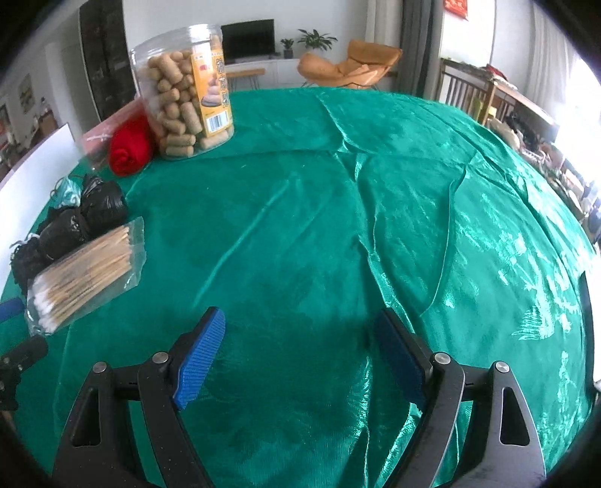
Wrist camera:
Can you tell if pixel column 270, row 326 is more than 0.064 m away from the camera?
yes

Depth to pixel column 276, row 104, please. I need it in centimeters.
34.0 cm

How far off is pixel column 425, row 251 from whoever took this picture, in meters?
0.142 m

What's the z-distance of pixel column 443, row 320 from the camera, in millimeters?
110 mm

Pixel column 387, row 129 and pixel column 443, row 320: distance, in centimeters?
26.7 cm

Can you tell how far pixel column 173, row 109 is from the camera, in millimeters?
184 mm

